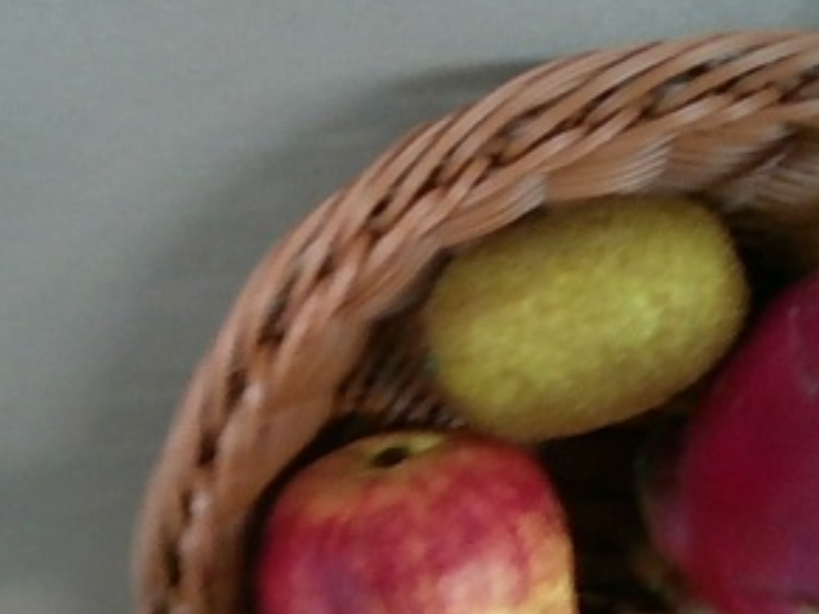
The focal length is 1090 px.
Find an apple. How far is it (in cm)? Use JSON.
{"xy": [415, 556], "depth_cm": 21.6}
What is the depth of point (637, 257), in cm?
20.9
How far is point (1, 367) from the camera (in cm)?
28.0
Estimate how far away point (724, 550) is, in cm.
21.9
